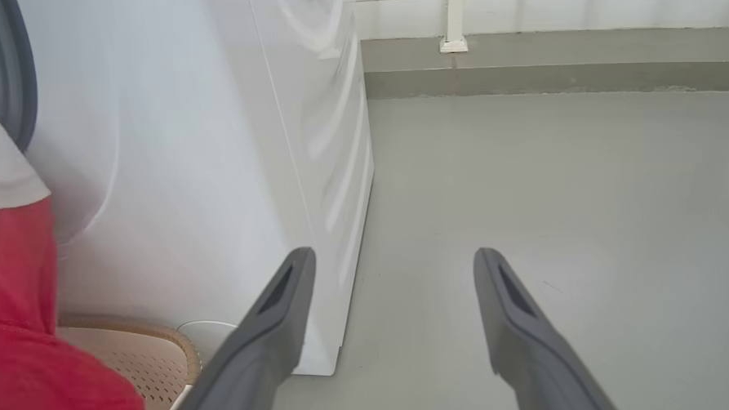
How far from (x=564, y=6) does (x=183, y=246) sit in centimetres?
119.2

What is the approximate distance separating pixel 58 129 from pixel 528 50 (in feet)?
3.49

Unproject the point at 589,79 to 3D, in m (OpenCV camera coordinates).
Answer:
(0.556, -0.312, 0.985)

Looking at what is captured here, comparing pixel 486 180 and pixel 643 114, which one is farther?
pixel 643 114

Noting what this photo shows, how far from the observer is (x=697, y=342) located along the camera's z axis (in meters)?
0.47

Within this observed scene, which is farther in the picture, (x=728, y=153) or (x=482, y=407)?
(x=728, y=153)

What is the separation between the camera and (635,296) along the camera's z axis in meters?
0.53

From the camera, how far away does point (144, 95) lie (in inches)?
10.47

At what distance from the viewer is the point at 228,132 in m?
0.27

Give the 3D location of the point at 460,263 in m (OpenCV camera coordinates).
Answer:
(0.145, 0.090, 0.613)

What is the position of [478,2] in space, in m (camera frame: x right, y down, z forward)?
(0.314, -0.562, 1.128)

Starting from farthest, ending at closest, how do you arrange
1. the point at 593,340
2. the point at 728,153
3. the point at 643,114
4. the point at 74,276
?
the point at 643,114
the point at 728,153
the point at 593,340
the point at 74,276

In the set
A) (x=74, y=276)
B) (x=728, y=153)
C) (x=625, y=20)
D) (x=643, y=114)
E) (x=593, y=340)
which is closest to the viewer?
(x=74, y=276)

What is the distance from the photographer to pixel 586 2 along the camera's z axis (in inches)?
43.21

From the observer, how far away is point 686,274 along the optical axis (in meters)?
0.55

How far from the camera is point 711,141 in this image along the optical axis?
2.573 ft

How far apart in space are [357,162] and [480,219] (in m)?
0.23

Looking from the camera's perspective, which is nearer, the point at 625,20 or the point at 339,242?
the point at 339,242

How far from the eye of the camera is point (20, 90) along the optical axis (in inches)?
11.59

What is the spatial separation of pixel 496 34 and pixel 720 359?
1.00m

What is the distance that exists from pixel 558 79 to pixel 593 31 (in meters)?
0.28

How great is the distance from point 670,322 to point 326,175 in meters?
0.48

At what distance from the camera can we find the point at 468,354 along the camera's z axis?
0.49 meters
